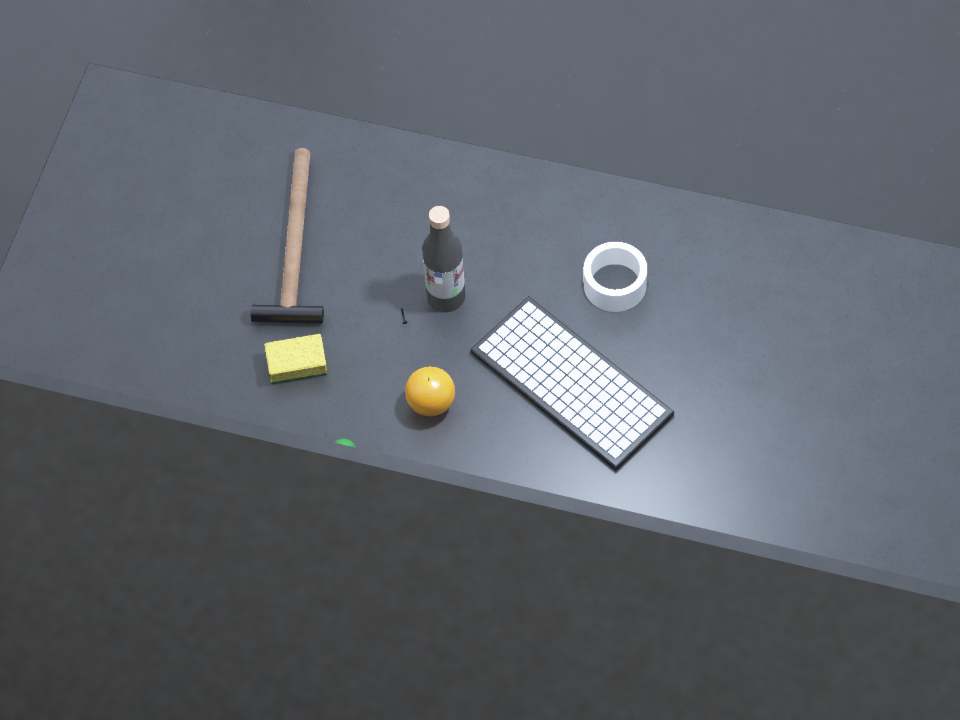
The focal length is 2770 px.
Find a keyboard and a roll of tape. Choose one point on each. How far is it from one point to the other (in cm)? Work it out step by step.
Keyboard: pixel (572, 383), depth ~ 418.5 cm
Roll of tape: pixel (618, 257), depth ~ 429.0 cm
Difference across the image ~ 20.8 cm
Depth difference = 429.0 - 418.5 = 10.5 cm
Total distance = sqrt(difference across the image**2 + depth difference**2) = sqrt(20.8**2 + 10.5**2) = 23.3 cm
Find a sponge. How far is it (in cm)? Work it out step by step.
Position in the image: (295, 359)
Edges: (268, 363), (323, 354)
Apparent span = sqrt((323 - 268)**2 + (363 - 354)**2) = 56 px
Actual span ~ 8.5 cm
Depth = focal length * actual span / apparent span = 2770 * 8.5 / 56 = 420.4 cm
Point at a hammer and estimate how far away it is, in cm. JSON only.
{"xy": [292, 256], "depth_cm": 430.6}
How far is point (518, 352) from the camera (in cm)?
421.5
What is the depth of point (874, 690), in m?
3.70
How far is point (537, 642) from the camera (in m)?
3.87
